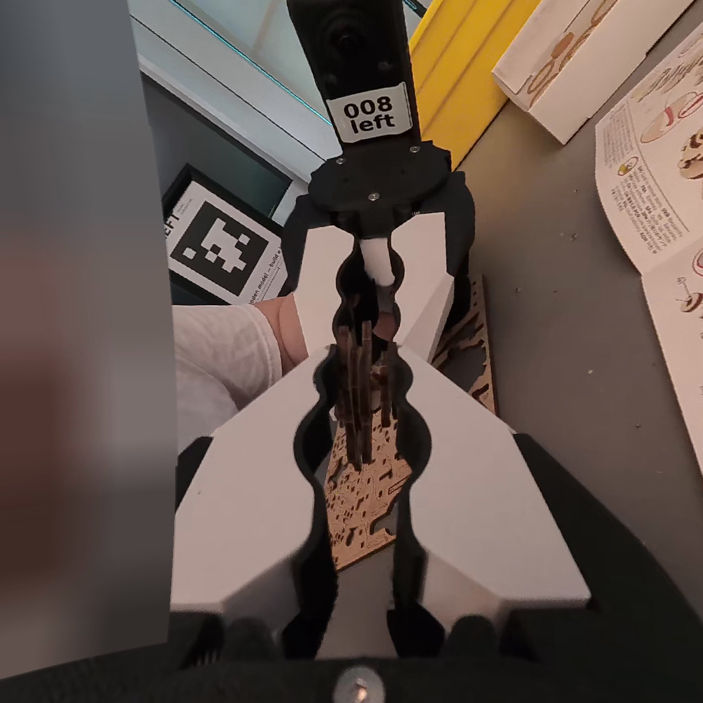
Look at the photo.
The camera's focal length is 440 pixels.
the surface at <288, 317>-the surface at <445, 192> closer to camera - The surface at <445, 192>
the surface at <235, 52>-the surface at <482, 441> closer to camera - The surface at <482, 441>
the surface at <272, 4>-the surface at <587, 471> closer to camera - The surface at <587, 471>
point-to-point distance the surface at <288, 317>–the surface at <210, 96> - 261 cm
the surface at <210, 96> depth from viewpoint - 261 cm
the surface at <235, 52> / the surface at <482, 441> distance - 306 cm
